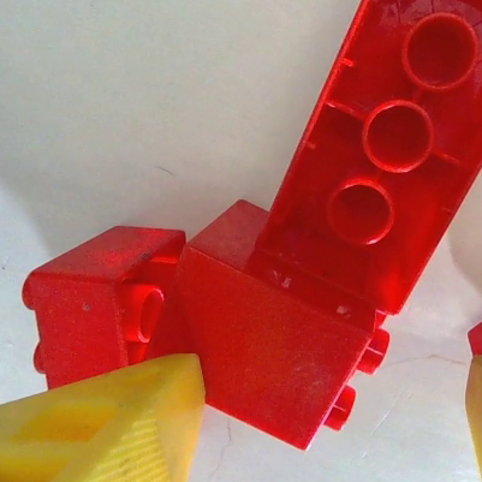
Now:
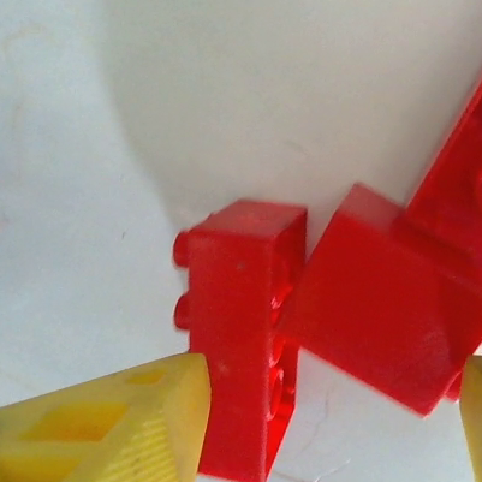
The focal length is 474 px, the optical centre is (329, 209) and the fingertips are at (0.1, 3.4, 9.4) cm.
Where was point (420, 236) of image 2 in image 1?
[277, 266]
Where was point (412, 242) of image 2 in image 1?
[268, 274]
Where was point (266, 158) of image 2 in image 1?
[135, 182]
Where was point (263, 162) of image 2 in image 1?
[133, 187]
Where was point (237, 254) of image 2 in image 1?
[83, 296]
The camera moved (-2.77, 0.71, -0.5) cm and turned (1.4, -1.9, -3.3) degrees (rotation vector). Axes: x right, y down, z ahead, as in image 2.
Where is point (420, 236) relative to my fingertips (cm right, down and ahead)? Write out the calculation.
In image 1: (277, 266)
Lens distortion: small
Corrected for the turn = (277, 266) rotated by (-1.4, 1.9, 3.3) degrees = (289, 275)
Parallax in x = 289 - 420 = -131 px
Pixels from centre = 289 - 329 = -40 px
Depth = (focal length * move right - pixels from centre * move ahead) / parallax = (474 * (-2.77) - (-40) * (-0.5)) / (-131) = (-1312.98 - 20) / (-131) = -1332.98 / (-131) = 10.2 cm
Right of the camera = (x - centre x) * depth / focal length = (420 - 329) * 10.2 / 474 = 2.0 cm
Down from the camera = (y - centre y) * depth / focal length = (236 - 209) * 10.2 / 474 = 0.6 cm
From the fingertips = (right, down, depth) - fingertips = (2.0, 0.6, 10.2) - (0.1, 3.4, 9.4) = (1.9, -2.8, 0.8) cm
If I closed now, would that point be between the fingertips? no
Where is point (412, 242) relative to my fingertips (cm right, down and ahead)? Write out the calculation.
In image 1: (268, 274)
Lens distortion: small
Corrected for the turn = (268, 274) rotated by (-1.4, 1.9, 3.3) degrees = (280, 282)
Parallax in x = 280 - 412 = -132 px
Pixels from centre = 280 - 329 = -49 px
Depth = (focal length * move right - pixels from centre * move ahead) / parallax = (474 * (-2.77) - (-49) * (-0.5)) / (-132) = (-1312.98 - 24.5) / (-132) = -1337.48 / (-132) = 10.1 cm
Right of the camera = (x - centre x) * depth / focal length = (412 - 329) * 10.1 / 474 = 1.8 cm
Down from the camera = (y - centre y) * depth / focal length = (242 - 209) * 10.1 / 474 = 0.7 cm
From the fingertips = (right, down, depth) - fingertips = (1.8, 0.7, 10.1) - (0.1, 3.4, 9.4) = (1.7, -2.7, 0.7) cm
If I closed now, would that point be between the fingertips? no
